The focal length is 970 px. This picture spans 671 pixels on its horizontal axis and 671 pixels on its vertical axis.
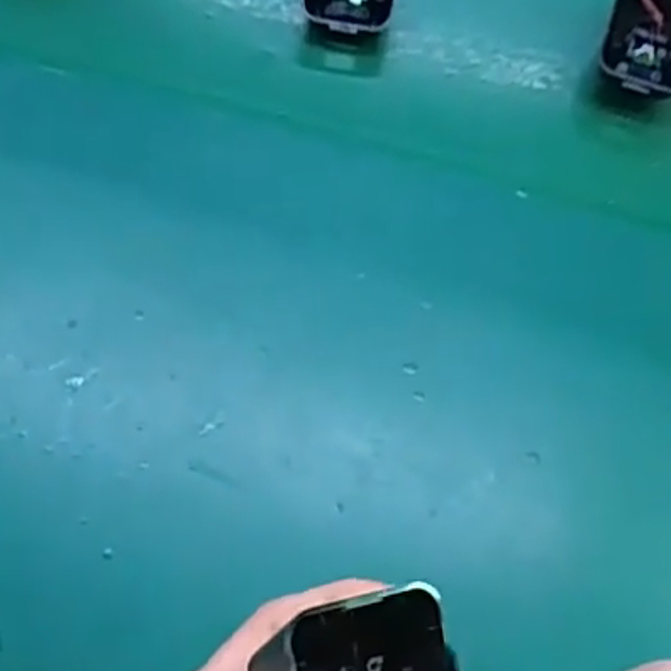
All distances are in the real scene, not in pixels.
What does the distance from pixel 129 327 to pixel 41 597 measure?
0.108 m

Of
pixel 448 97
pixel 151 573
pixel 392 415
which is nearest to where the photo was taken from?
pixel 151 573

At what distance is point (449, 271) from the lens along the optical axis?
15.88 inches

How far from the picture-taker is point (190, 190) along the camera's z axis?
40.5 centimetres

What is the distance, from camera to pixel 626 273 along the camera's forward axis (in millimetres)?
417

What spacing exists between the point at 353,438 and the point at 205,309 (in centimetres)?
7.9

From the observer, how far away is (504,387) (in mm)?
387

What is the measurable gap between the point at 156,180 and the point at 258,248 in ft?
0.171

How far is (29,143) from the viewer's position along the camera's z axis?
41.1 cm

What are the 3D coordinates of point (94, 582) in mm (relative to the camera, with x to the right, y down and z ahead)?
(-86, 87, 336)

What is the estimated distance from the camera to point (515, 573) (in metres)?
0.352

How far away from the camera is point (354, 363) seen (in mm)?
383

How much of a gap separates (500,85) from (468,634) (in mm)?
256

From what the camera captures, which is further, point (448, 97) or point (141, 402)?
point (448, 97)

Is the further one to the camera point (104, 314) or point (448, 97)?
point (448, 97)

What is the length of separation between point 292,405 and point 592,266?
0.474 feet

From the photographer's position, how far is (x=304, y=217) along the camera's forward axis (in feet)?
1.327

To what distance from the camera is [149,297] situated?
386mm

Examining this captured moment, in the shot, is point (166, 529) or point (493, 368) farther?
point (493, 368)

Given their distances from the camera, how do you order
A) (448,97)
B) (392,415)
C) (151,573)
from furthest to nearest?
(448,97), (392,415), (151,573)

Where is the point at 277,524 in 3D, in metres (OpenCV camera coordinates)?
(-0.021, 0.069, 0.351)

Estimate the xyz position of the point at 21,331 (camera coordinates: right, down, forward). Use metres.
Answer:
(-0.123, -0.002, 0.376)

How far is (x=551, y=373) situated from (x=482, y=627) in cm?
10.8
